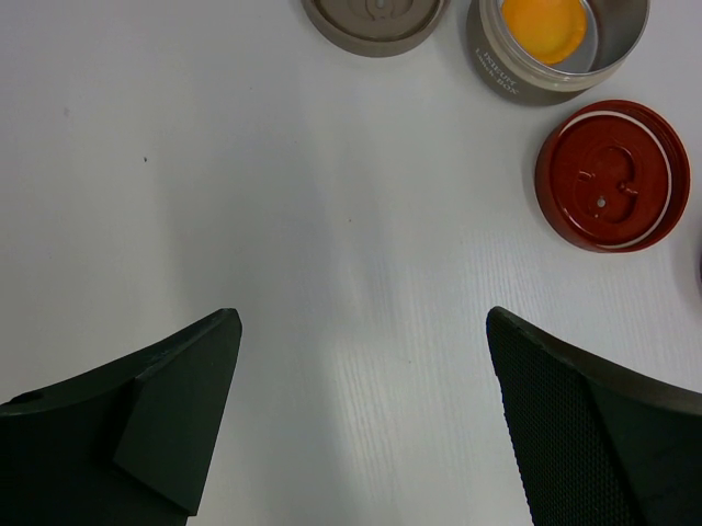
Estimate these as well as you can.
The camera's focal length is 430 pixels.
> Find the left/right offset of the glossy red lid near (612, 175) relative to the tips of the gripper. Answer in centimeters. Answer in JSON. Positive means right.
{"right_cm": 19.8}
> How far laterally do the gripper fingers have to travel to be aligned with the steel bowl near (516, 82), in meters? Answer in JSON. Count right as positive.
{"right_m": 0.112}
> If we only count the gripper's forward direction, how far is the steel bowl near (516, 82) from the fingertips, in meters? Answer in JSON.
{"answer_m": 0.219}
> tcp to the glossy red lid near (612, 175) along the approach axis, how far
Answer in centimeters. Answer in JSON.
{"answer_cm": 18.7}
